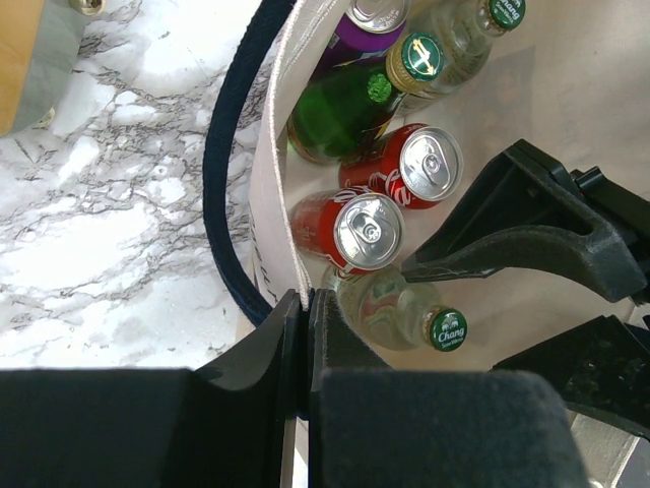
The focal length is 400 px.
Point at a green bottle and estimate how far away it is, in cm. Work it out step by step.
Position in the image: (343, 111)
Opposite edges: (347, 64), (385, 128)
Apparent span = √((385 - 347)² + (128 - 64)²) = 74 px
True span ≈ 4.8 cm
Distance from the camera = focal length × true span / apparent span = 400 × 4.8 / 74 = 25.9 cm
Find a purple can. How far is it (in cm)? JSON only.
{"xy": [371, 25], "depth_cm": 27.2}
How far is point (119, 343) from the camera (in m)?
0.34
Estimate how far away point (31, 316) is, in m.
0.32
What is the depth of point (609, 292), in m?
0.12
